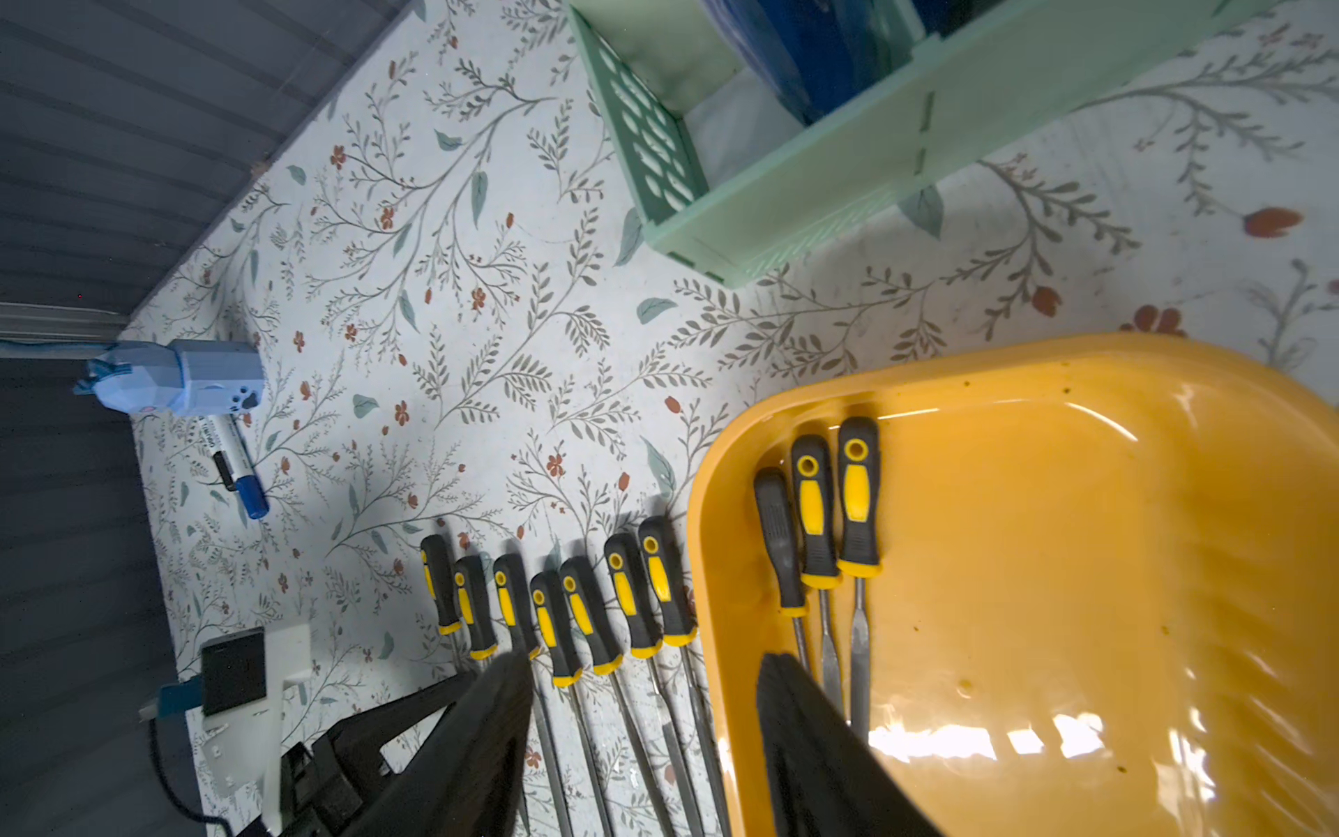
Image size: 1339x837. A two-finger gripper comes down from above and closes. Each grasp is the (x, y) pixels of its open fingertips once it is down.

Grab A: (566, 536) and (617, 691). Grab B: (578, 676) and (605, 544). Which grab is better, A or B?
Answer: A

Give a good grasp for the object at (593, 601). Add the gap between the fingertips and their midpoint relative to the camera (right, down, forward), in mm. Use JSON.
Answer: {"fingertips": [[568, 542], [616, 684]], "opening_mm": 80, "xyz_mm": [-33, 110, 274]}

